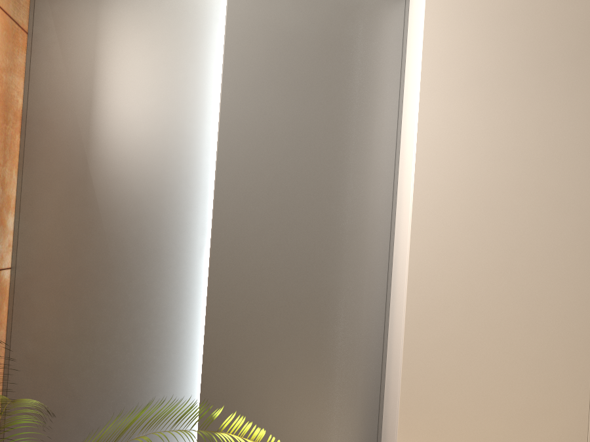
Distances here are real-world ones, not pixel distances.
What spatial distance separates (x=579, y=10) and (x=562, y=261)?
3.39ft

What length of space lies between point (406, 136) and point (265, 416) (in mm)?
1311

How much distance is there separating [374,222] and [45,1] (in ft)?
5.43

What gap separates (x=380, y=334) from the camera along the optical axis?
2522 mm

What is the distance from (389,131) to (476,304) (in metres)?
0.81

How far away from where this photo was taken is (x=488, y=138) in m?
2.36

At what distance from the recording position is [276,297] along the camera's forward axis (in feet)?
7.86

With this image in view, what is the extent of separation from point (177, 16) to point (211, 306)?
1.23 metres

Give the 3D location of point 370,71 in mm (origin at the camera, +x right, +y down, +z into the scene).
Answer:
(326, -643, 2520)

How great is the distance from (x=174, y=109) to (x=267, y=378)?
46.8 inches

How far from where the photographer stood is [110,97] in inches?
95.5

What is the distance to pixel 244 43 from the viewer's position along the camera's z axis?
93.2 inches

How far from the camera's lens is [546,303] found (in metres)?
2.38

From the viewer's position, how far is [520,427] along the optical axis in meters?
2.35

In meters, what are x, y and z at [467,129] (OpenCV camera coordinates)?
(0.69, -0.37, 2.36)

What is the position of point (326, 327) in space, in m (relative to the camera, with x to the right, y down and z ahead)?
(0.13, 0.45, 2.46)

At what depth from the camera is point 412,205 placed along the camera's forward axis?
233 centimetres

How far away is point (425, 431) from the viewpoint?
2313 mm
